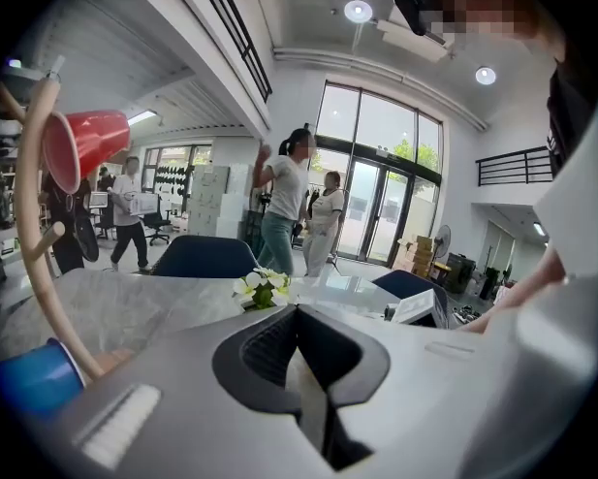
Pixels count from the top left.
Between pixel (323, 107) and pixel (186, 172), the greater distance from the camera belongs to pixel (186, 172).
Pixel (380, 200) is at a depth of 10.4 ft.
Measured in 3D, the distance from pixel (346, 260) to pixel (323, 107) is 12.5 ft.
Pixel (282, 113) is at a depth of 8.7 ft.
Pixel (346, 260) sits 11.2 ft from the camera.
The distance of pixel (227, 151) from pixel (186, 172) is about 5.0 ft.
